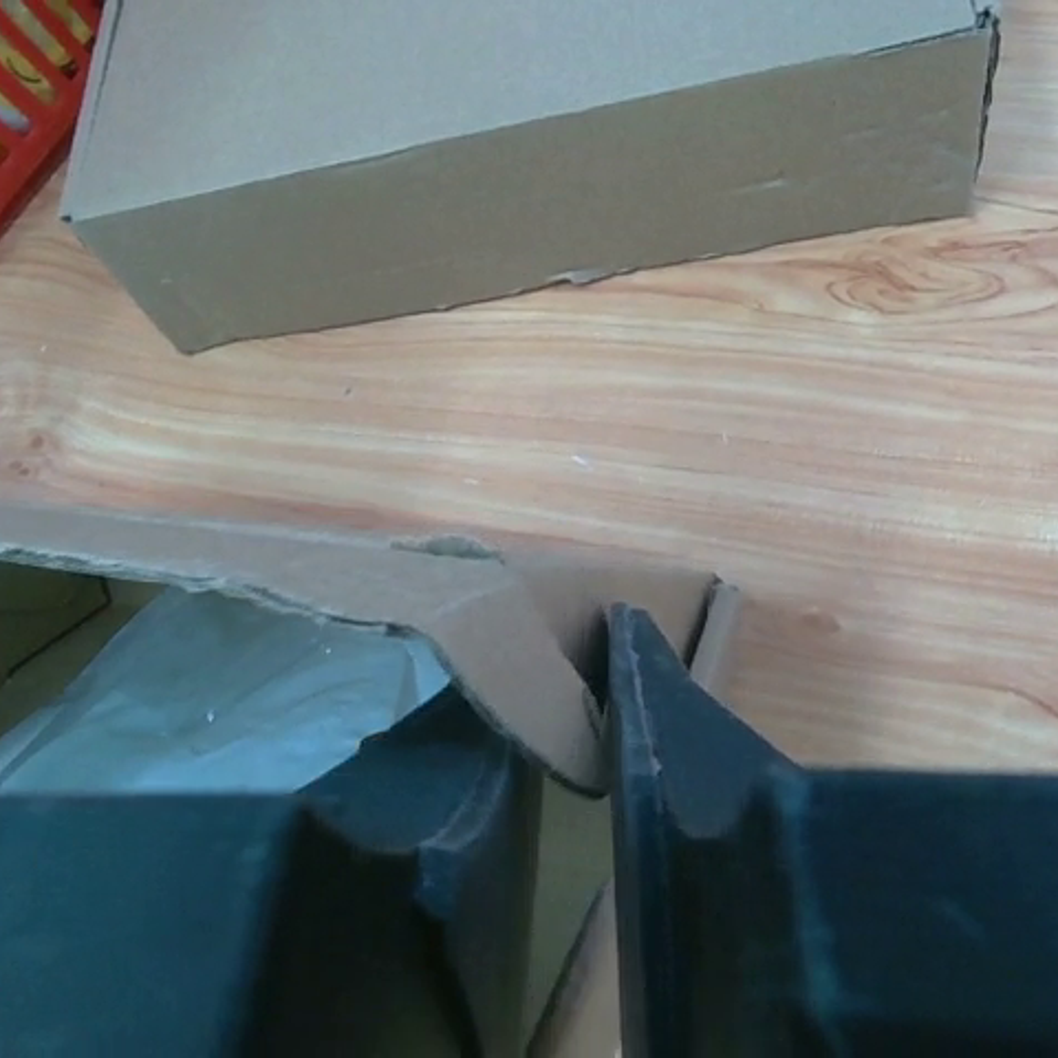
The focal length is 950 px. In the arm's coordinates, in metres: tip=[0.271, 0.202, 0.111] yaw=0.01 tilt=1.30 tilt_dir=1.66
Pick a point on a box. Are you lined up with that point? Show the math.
Box: at (353, 164)
Spot straight below the gripper: (666, 748)
Error right in the picture ~ -0.067 m
Error up in the picture ~ 0.148 m
Picture right, in the arm's axes = (cos(yaw), sin(yaw)) = (cos(0.01), sin(0.01)) = (1.000, 0.010)
Picture up, in the arm's axes = (-sin(yaw), cos(yaw)) = (-0.010, 1.000)
Move = error right * picture right + error up * picture up = -0.067 * (1.000, 0.010) + 0.148 * (-0.010, 1.000) = (-0.068, 0.147) m
Goal = tip + move = (0.271, 0.202) + (-0.068, 0.147) = (0.203, 0.349) m
Length of the move = sqrt((-0.068)**2 + 0.147**2) = 0.162 m
Lined up (within 0.02 m)? 0.162 >= 0.02, so no
